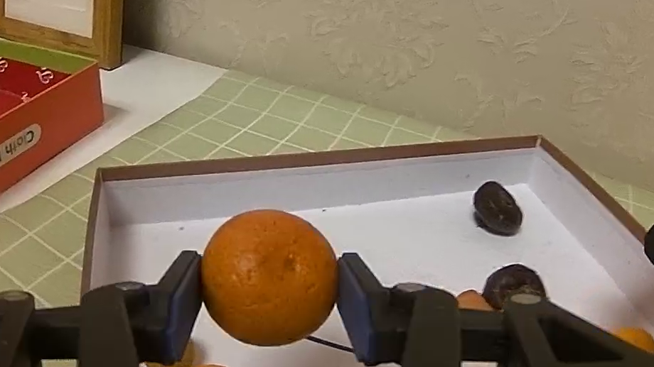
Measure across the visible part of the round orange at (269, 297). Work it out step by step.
True span: about 3.9 cm
Opposite edges: (269, 209), (269, 346)
Span in pixels = 346 - 209 = 137 px
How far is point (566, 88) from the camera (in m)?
0.431
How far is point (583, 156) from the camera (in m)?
0.444
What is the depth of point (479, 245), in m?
0.336
